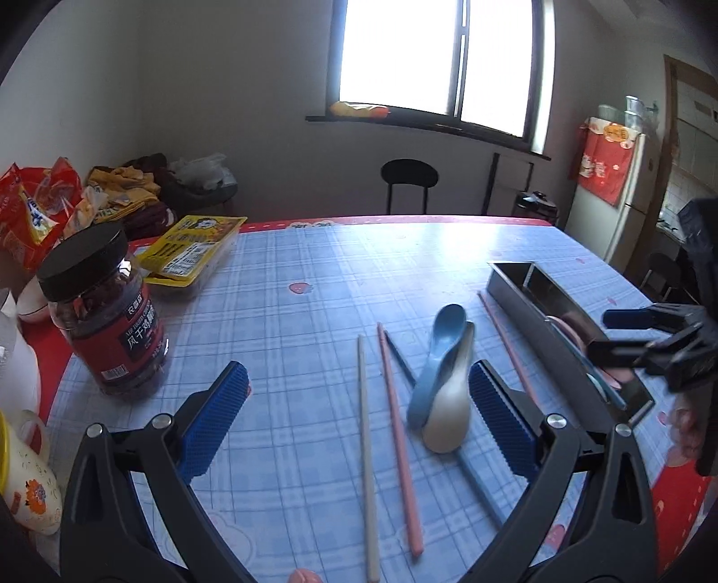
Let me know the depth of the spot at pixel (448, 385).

I'd estimate 215 mm.

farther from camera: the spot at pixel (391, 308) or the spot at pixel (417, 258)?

Probably the spot at pixel (417, 258).

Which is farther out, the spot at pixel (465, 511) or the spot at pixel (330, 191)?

The spot at pixel (330, 191) is further.

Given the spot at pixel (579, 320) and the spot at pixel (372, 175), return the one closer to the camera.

The spot at pixel (579, 320) is nearer.

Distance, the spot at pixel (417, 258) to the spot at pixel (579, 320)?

Looks like 261 mm.

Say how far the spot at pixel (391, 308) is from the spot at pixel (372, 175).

roughly 1036 mm

